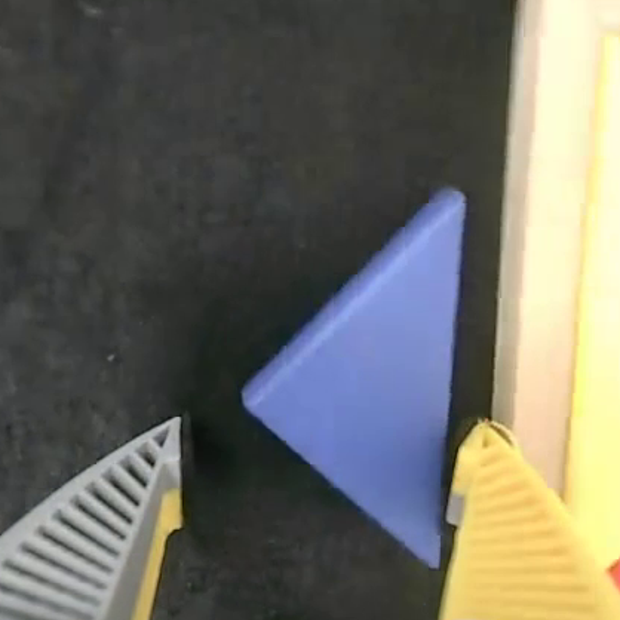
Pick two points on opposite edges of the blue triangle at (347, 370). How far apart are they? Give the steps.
Actual span ≈ 3.0 cm
Edge pixels: (268, 365), (450, 378)
Apparent span = √((450 - 268)² + (378 - 365)²) = 182 px
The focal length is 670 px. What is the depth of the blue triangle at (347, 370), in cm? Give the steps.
Distance = focal length × actual span / apparent span = 670 × 3.0 / 182 = 11.0 cm
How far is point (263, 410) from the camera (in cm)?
10.9
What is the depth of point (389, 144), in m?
0.107
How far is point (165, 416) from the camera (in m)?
0.118
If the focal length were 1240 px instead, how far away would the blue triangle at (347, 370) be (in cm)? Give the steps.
Distance = focal length × actual span / apparent span = 1240 × 3.0 / 182 = 20.4 cm
